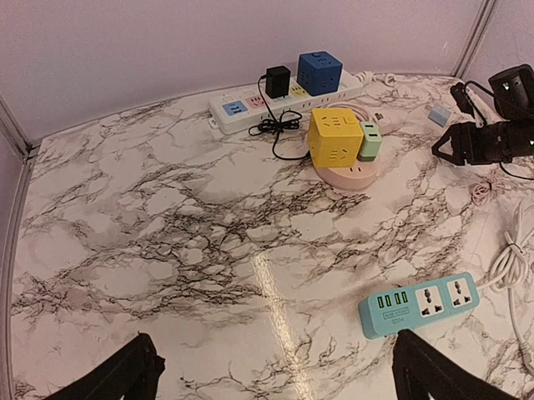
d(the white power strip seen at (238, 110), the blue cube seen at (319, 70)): 15.4 centimeters
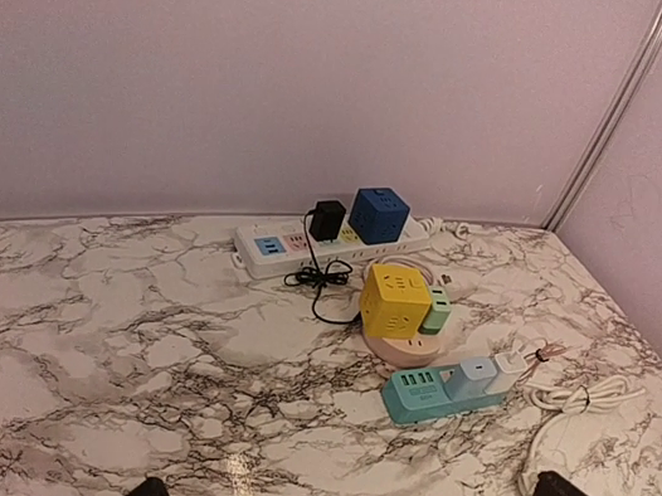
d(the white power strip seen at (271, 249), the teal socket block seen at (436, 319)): 22.3 centimeters
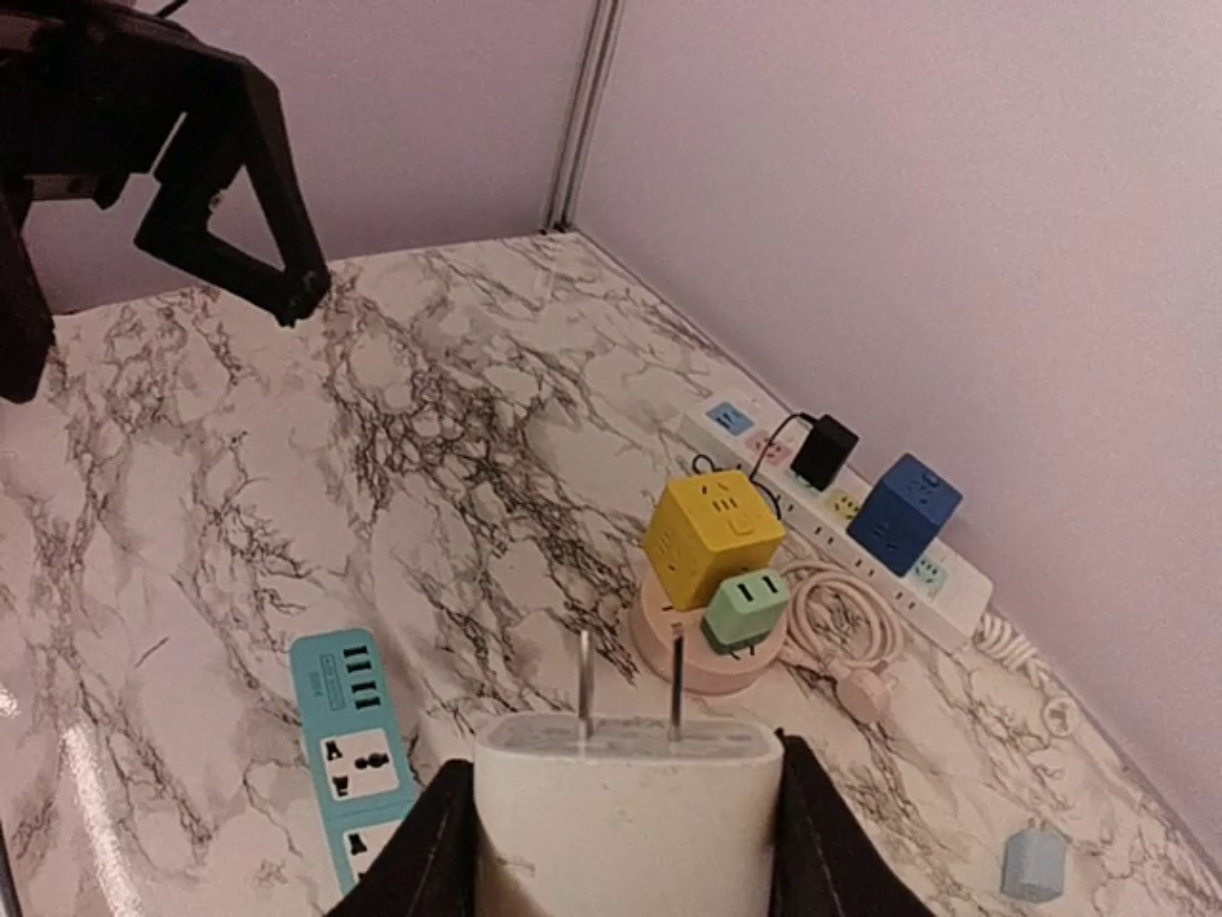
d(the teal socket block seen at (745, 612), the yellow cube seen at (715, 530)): 5.1 centimeters
